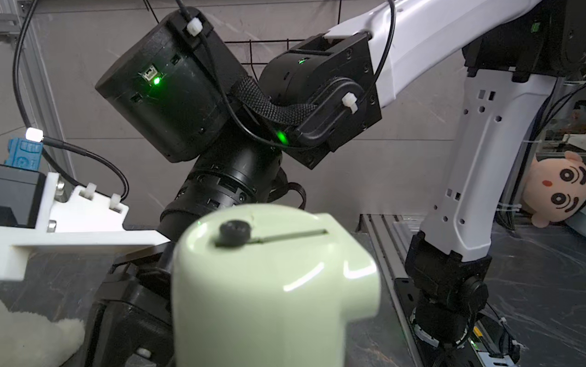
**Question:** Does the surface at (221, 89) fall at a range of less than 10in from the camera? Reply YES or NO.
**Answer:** YES

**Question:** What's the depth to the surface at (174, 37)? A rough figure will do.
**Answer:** 17cm

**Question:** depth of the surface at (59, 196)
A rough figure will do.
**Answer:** 16cm

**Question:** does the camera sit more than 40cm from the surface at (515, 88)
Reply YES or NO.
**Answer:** NO

